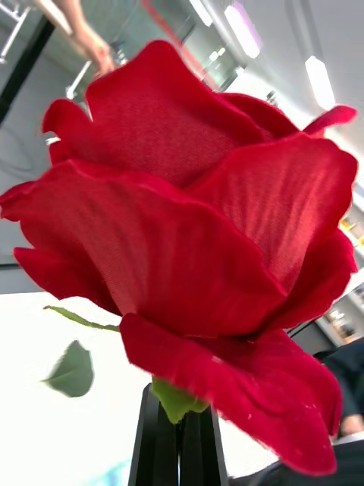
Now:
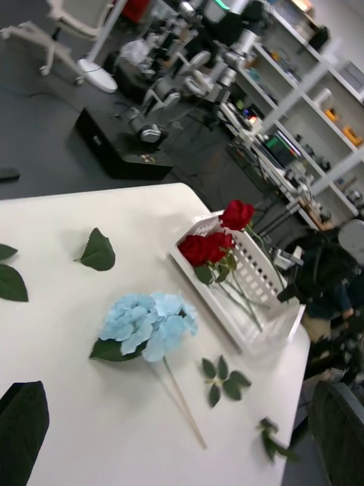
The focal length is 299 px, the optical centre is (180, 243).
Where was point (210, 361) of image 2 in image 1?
out of view
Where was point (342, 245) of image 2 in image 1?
out of view
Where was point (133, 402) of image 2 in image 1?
out of view
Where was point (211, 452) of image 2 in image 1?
out of view
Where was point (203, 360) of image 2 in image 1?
out of view
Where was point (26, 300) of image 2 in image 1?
out of view
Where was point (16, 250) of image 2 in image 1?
out of view
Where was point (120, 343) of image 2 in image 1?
out of view
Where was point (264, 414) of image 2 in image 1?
out of view
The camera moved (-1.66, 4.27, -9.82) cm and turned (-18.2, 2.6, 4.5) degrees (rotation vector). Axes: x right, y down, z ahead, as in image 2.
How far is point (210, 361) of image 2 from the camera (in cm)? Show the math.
Match in image 1: out of view, so can't triangulate
Depth by eye: about 61.8 cm
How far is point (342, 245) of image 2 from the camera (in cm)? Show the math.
Match in image 1: out of view, so can't triangulate
Depth by eye: about 64.6 cm
